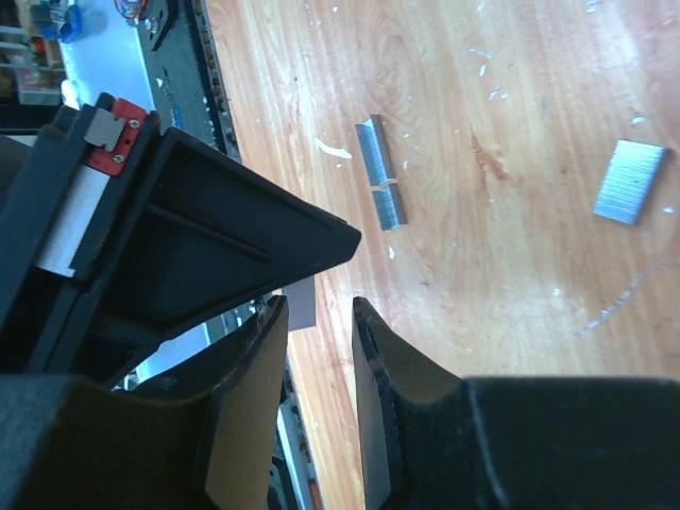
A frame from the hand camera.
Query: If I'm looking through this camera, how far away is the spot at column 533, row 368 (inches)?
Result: Its depth is about 6.7 in.
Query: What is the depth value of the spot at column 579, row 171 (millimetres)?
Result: About 143 mm.
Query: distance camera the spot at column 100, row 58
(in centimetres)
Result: Roughly 60.0 cm from the viewpoint.
